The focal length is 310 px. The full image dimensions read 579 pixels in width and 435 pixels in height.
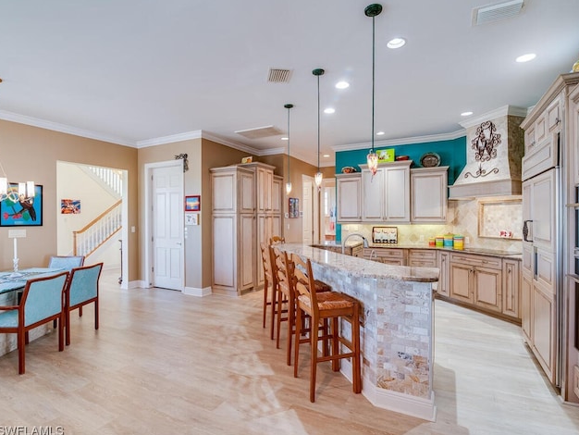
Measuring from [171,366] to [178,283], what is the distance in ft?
9.83

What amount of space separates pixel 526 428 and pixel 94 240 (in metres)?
8.70

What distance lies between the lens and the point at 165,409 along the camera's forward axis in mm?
2230

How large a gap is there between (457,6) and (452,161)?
12.0 feet

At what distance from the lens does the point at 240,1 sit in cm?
207

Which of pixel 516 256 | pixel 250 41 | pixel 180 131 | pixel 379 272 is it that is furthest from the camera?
pixel 180 131

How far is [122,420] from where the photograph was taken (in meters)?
2.11

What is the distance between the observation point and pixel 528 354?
3.12 meters

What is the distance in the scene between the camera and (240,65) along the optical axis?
2954mm

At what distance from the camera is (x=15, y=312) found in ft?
9.89

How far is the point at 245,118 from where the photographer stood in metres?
4.55

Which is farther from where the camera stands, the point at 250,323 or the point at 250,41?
the point at 250,323

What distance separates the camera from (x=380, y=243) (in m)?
5.78

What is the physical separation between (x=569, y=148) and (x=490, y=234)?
115 inches

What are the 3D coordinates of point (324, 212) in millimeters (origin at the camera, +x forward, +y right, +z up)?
(8946, 1014, 148)

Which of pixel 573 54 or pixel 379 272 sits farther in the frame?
pixel 573 54

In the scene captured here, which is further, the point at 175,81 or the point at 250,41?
the point at 175,81

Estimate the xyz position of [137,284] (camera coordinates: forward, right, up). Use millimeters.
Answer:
(5958, -2957, -1304)

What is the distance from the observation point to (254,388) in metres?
2.50

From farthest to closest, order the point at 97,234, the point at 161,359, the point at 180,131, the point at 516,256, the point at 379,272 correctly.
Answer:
the point at 97,234 → the point at 180,131 → the point at 516,256 → the point at 161,359 → the point at 379,272

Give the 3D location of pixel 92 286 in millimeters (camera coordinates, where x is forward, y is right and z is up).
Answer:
(3830, -2456, -861)

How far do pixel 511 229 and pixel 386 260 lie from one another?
1.88 meters

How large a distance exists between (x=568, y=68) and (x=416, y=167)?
8.85 feet
